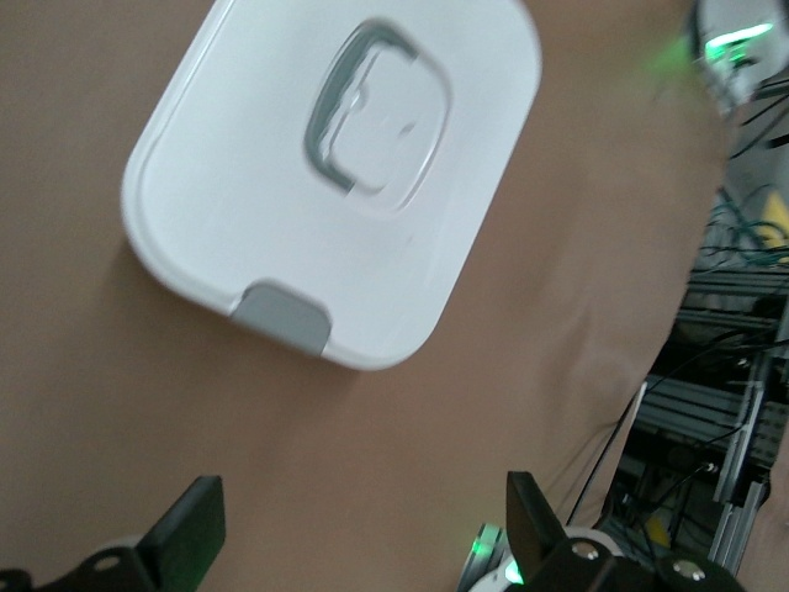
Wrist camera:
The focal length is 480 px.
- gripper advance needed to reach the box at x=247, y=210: 14.3cm
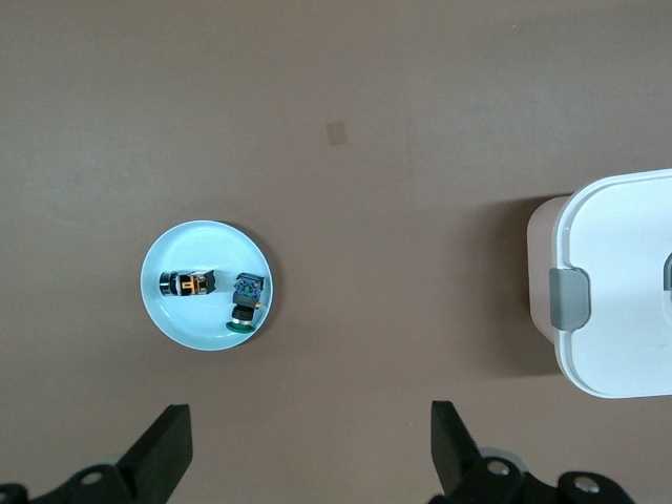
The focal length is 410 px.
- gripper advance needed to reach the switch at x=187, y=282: 37.8cm
